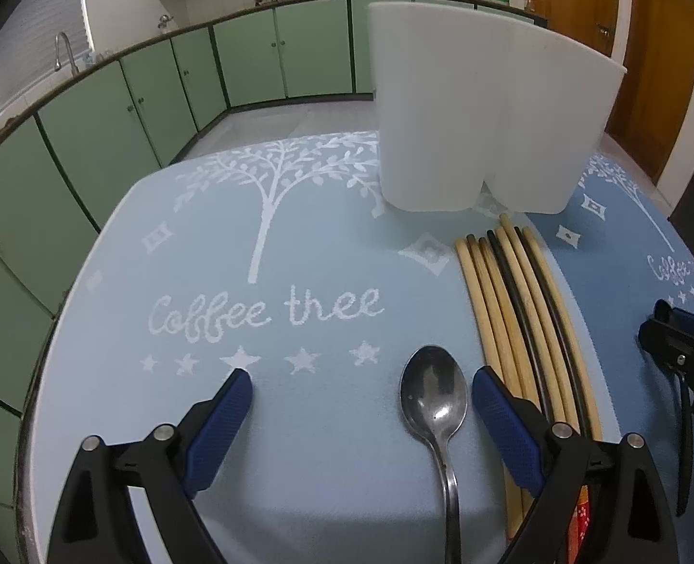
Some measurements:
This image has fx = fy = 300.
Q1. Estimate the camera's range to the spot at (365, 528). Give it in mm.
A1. Looks like 79 millimeters.

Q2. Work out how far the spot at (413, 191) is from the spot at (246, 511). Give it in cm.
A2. Best guess: 18.1 centimeters.

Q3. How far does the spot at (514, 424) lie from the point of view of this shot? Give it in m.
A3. Maybe 0.071 meters.

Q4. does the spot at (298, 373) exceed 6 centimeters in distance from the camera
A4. Yes

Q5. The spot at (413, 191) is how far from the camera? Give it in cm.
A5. That's 16.4 centimeters.

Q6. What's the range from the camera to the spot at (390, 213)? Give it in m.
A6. Approximately 0.174 meters.

